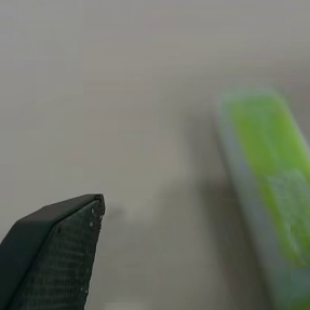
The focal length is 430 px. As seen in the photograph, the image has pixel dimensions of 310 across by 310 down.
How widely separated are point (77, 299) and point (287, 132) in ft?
0.266

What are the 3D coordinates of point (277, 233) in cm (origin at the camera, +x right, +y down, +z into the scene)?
(3.2, 2.0, 10.6)

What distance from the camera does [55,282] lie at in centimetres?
7.5

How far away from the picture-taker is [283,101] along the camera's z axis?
14.4 centimetres

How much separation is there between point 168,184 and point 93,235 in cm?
4.4

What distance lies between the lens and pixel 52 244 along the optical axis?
7.5 cm

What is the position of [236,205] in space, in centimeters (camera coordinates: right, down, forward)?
(2.5, 1.6, 12.8)

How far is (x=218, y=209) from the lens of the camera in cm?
12.8

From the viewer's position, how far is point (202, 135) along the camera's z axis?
0.148 m

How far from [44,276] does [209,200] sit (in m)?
0.069

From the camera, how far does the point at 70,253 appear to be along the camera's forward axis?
0.083m

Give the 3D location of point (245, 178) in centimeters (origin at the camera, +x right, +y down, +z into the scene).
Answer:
(2.7, 0.7, 12.3)

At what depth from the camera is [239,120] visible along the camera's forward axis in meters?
0.138

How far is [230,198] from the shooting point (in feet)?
0.425

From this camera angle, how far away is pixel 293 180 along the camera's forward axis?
0.116 metres
